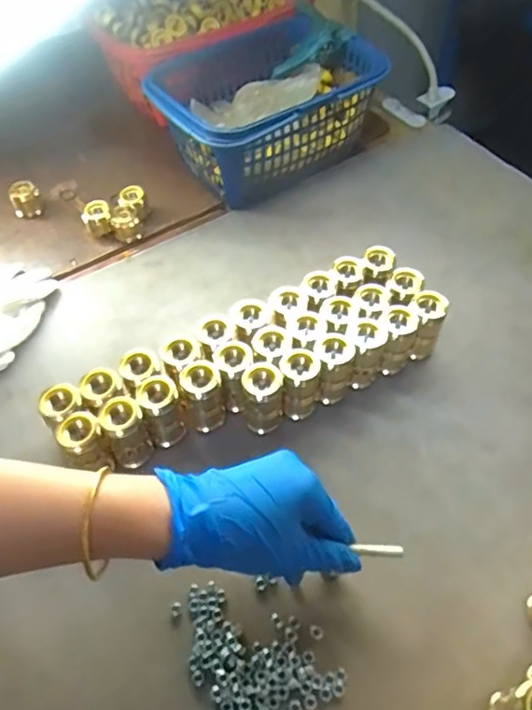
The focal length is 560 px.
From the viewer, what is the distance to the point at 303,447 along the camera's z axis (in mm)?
469

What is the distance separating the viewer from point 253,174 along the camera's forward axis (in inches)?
23.92

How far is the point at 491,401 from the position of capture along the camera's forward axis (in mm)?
491

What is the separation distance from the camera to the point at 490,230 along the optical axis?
59.9 cm

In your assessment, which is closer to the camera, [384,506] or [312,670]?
[312,670]

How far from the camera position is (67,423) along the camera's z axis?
1.382 feet

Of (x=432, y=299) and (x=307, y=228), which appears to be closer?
(x=432, y=299)

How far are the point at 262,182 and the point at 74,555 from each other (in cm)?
44.9

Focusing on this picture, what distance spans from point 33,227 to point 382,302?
0.41 meters

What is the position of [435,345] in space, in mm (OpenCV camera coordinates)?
(158, -9, 525)

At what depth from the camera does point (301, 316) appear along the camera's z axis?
0.48 m

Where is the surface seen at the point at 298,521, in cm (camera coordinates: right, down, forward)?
(2.0, 10.1, 34.2)

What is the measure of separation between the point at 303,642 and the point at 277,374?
0.19 metres

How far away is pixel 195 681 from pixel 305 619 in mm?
82

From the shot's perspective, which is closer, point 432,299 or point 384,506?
point 384,506

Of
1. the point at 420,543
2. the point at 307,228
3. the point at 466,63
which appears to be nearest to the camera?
the point at 420,543

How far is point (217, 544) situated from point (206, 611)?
0.10 m

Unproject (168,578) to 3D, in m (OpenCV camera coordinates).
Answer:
(-0.070, 0.160, 0.402)

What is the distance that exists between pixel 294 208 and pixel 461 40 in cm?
90.6

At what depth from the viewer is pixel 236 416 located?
0.49 m

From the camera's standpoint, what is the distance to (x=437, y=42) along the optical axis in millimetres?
1248

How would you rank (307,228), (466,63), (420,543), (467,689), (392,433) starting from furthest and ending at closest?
1. (466,63)
2. (307,228)
3. (392,433)
4. (420,543)
5. (467,689)

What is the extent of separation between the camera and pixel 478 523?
428 mm
